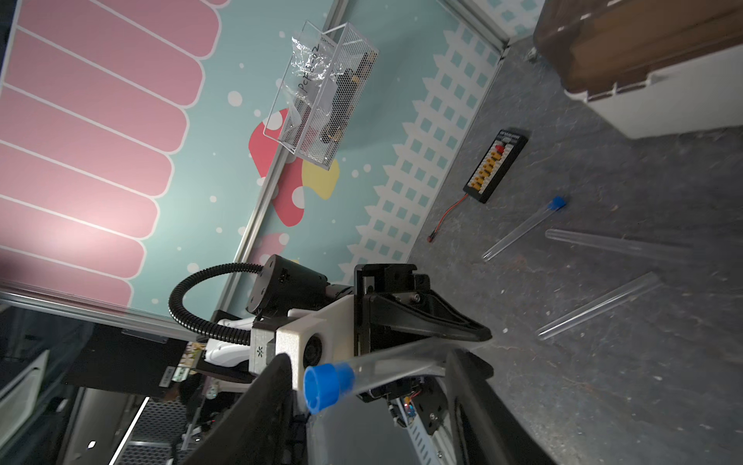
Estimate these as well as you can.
In the gripper's camera frame, the direction toward the blue stopper at (329, 380) is down.
The arm's lateral step to align the jaws with the blue stopper at (329, 380) is 17 millimetres left.
Aligning the TCP with the test tube at (558, 202) requires a shift to the right.
The forward distance from the fingertips along the gripper's axis to the test tube at (558, 202) is 319 millimetres.
